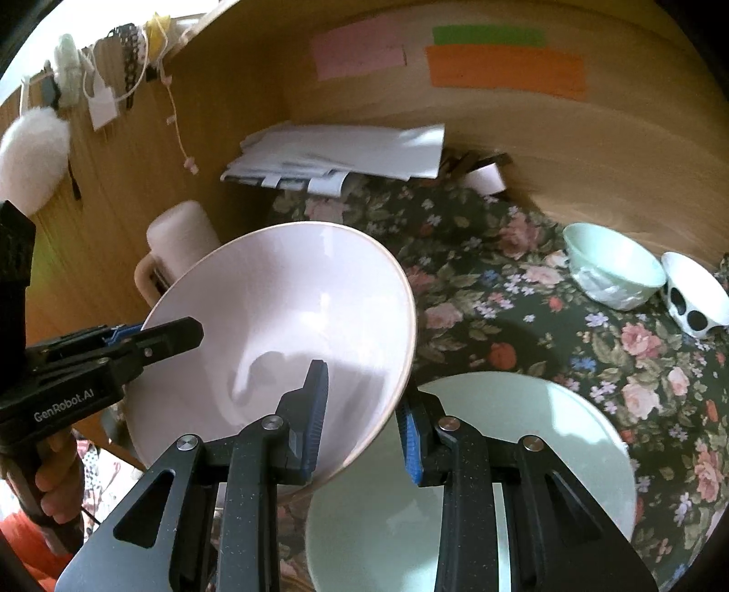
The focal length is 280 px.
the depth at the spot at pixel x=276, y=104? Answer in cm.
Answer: Around 38.3 cm
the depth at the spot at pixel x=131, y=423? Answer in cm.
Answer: Around 9.8 cm
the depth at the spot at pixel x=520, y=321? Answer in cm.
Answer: Around 23.1 cm
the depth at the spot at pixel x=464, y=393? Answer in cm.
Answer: Around 16.1 cm
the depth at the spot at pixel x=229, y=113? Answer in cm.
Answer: Around 32.0 cm
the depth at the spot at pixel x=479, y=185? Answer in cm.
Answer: Around 28.2 cm
